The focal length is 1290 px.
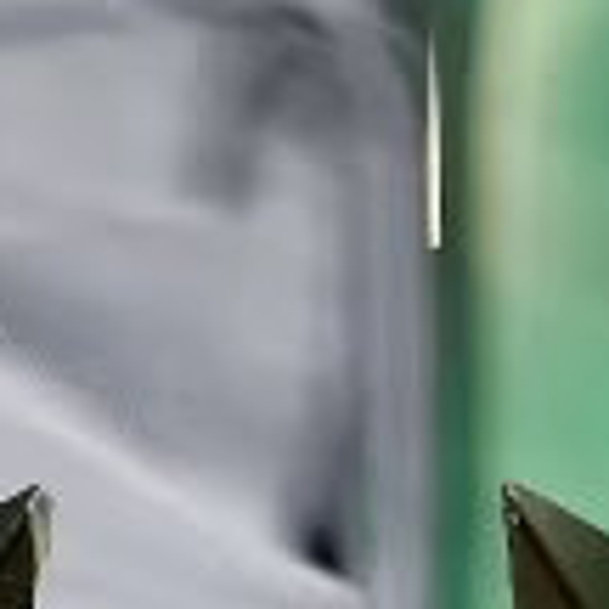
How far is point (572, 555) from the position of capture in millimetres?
143

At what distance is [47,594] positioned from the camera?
0.25 meters

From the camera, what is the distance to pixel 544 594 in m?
0.15

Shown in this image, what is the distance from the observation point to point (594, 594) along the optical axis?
133 millimetres

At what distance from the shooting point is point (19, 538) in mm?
152

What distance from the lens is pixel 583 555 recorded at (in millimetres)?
142
